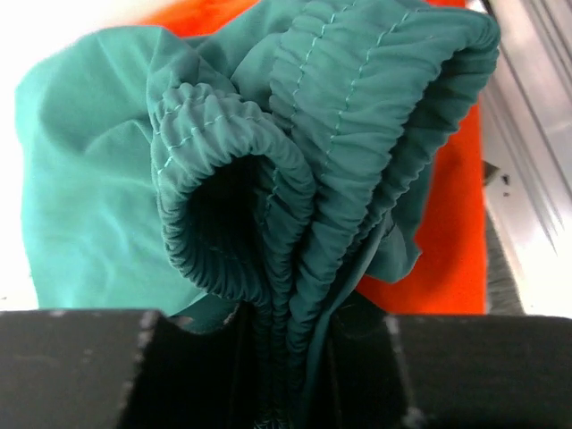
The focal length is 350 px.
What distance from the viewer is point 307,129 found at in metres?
0.095

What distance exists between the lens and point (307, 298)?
0.308ft

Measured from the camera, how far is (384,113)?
0.281 ft

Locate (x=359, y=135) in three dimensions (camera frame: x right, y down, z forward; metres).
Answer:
(0.019, -0.019, 0.089)

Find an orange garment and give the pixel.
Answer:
(452, 241)

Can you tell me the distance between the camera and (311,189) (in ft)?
0.304

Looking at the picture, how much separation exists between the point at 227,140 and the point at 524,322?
6.5 cm

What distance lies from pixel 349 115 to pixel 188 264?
0.184ft

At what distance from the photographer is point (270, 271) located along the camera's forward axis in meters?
0.098

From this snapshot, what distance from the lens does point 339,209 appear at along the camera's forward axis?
9.3cm

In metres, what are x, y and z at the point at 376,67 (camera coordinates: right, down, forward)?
(0.023, -0.036, 0.087)

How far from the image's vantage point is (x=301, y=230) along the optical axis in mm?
96

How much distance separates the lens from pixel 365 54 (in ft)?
0.293

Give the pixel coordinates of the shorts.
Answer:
[90, 180]
